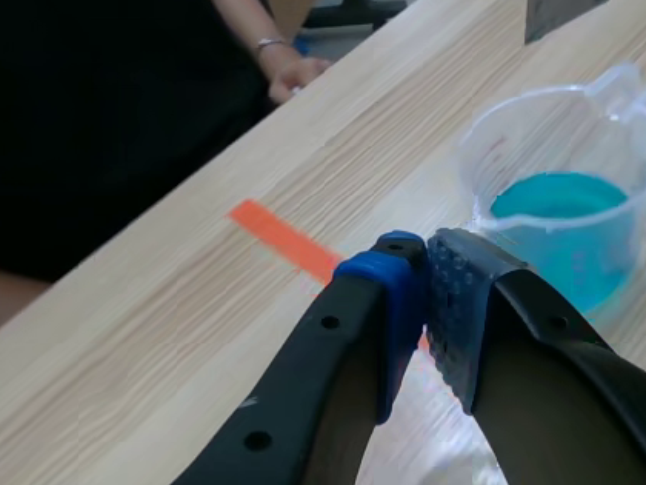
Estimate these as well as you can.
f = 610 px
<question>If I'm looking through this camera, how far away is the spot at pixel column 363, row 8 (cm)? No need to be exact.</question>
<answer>182 cm</answer>
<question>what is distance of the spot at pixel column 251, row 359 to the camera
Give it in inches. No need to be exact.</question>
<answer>14 in</answer>
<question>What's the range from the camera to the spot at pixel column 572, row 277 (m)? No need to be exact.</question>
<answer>0.28 m</answer>
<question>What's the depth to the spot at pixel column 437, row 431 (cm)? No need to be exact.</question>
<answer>29 cm</answer>
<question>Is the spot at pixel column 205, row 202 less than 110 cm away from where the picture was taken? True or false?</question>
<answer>true</answer>
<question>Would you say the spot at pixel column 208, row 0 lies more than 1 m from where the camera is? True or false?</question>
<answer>false</answer>
